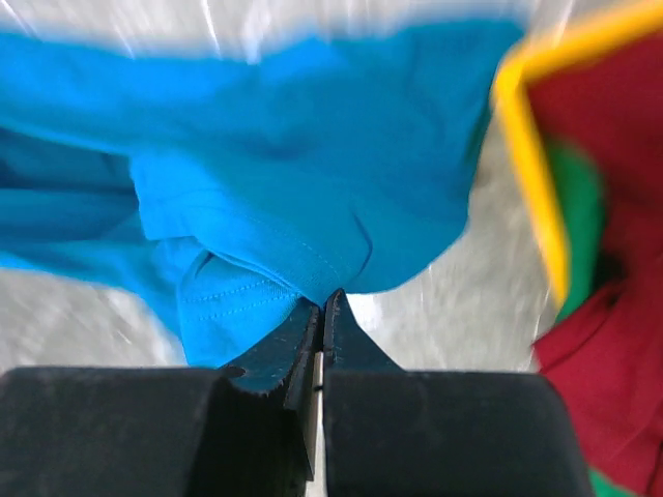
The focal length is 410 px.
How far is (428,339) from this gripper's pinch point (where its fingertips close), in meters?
0.22

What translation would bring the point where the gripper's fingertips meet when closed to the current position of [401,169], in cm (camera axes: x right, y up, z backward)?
(5.0, 7.4, -14.5)

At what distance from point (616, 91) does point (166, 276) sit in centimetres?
34.5

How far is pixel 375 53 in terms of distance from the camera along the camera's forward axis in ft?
0.96

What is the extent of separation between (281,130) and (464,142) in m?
0.13

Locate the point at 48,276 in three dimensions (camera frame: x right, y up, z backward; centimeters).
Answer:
(-28.2, -2.9, -39.0)

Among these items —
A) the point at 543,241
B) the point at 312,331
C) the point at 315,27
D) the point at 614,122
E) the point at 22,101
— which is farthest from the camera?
the point at 22,101

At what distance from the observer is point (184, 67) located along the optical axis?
0.32 m

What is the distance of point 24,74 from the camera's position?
0.34m

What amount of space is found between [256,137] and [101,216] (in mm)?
158

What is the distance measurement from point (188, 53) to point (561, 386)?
14.17 inches

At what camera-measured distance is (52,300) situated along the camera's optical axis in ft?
1.29

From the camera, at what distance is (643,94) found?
0.21 metres

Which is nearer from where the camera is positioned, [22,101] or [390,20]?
[390,20]

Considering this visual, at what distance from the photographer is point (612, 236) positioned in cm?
25.1

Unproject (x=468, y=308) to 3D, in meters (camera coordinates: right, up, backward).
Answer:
(0.105, -0.050, -0.330)

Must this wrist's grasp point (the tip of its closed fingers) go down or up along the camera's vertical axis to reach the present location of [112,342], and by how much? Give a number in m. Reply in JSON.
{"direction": "down", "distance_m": 0.075}

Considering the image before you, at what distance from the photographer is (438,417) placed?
0.103 ft

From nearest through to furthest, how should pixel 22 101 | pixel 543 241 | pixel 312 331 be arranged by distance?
pixel 312 331, pixel 543 241, pixel 22 101

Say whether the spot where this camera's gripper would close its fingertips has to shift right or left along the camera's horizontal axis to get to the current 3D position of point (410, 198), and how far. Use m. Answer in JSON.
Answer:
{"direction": "right", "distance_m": 0.055}

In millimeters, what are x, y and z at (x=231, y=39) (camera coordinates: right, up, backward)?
(-84, 160, -314)

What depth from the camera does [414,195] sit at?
0.951 ft

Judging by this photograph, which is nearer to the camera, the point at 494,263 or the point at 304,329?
the point at 304,329

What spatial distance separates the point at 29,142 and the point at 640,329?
1.551ft

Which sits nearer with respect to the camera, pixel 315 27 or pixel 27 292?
pixel 315 27

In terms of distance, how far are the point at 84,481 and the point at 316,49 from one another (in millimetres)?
318

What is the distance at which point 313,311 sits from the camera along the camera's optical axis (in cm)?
11.7
